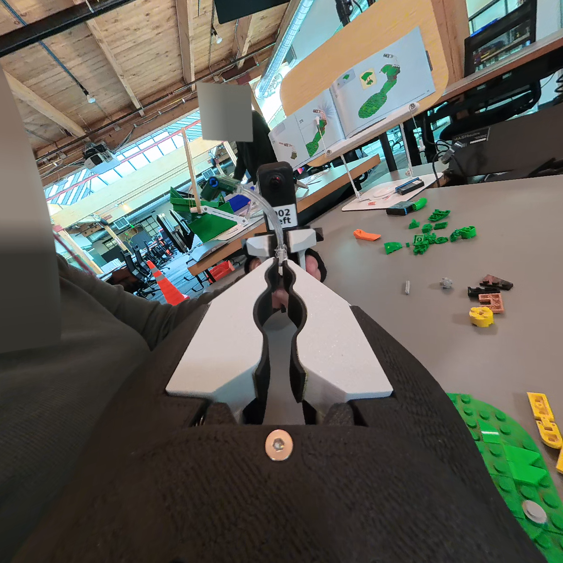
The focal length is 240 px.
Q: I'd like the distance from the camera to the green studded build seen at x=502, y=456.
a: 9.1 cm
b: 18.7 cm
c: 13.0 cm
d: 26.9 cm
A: c
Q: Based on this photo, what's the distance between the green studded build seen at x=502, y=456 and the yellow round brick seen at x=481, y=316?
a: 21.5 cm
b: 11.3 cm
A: b
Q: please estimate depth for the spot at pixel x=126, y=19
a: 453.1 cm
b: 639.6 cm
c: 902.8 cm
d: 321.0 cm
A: d
